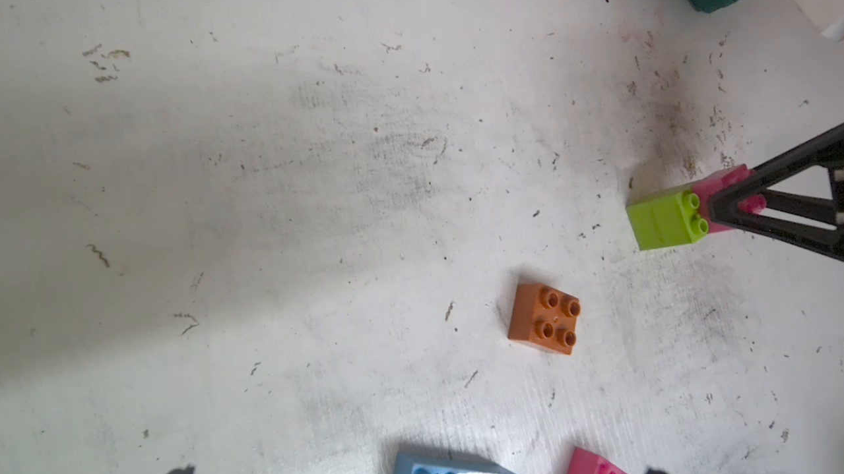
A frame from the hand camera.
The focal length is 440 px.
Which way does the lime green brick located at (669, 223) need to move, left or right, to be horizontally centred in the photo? left
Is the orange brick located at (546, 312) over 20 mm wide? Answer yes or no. yes
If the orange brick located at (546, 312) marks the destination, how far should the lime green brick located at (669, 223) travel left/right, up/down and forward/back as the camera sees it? 97 mm left / 49 mm down / 49 mm back
